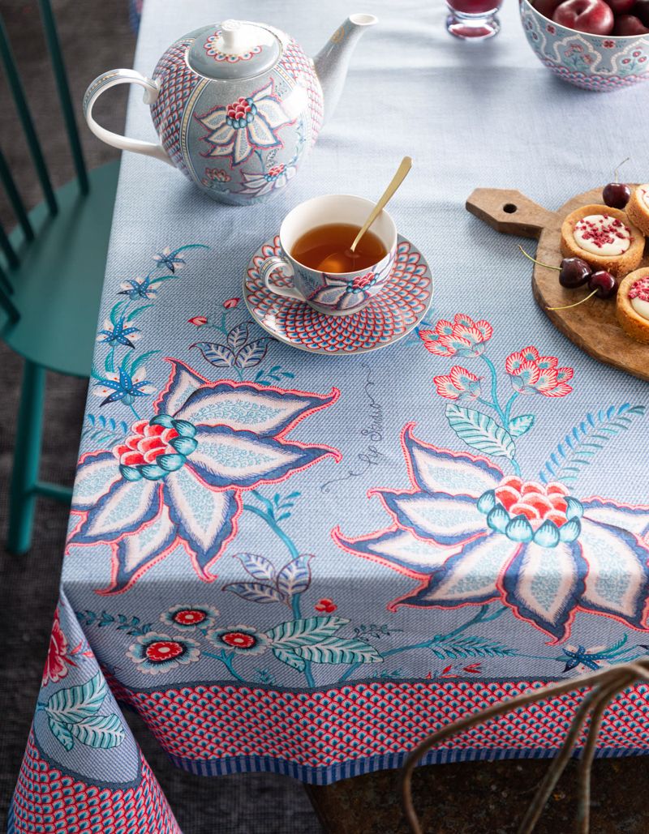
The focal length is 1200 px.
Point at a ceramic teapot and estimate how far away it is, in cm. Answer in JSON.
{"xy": [236, 104], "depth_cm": 103.5}
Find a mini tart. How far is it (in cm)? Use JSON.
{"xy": [603, 239], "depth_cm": 105.2}
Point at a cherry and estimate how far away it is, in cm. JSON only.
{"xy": [596, 288], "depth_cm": 103.2}
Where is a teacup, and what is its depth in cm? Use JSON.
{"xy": [330, 283], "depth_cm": 99.2}
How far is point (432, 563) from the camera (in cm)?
90.6
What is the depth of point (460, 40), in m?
1.298
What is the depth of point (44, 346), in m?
1.389
